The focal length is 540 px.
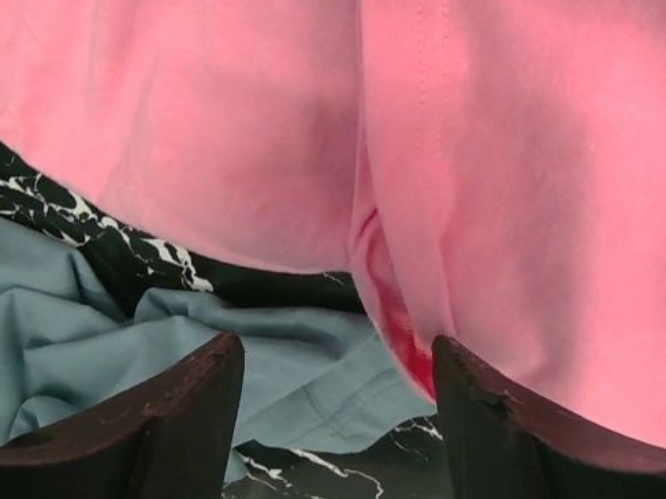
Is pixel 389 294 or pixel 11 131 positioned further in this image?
pixel 11 131

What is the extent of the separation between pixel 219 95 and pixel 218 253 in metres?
0.053

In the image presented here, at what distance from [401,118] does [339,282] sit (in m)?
0.079

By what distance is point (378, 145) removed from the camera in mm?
146

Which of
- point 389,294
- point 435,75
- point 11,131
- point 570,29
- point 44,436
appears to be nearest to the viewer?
point 44,436

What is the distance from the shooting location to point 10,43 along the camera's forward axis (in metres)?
0.208

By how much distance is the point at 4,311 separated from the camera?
0.870 ft

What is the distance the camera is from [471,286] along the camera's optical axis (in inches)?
5.86

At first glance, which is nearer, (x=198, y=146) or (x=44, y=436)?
(x=44, y=436)

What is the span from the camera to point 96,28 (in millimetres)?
189

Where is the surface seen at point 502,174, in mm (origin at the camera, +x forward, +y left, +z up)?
(138, -44, 19)

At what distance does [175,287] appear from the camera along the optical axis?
25.3cm

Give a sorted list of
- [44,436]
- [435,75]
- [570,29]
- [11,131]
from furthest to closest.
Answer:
1. [11,131]
2. [435,75]
3. [570,29]
4. [44,436]

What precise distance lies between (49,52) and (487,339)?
0.187 metres

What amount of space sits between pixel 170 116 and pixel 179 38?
0.087 feet

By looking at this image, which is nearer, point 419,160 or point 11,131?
point 419,160

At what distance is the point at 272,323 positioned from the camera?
0.712ft

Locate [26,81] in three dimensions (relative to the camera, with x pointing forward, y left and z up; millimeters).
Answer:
(213, 120, 66)

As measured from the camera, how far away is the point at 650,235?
12.3cm

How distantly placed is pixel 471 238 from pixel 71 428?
107mm

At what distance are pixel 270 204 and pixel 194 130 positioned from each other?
3.8 cm

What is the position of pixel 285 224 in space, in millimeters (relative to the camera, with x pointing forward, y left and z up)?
(177, 16, 8)

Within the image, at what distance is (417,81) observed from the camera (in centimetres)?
14.1
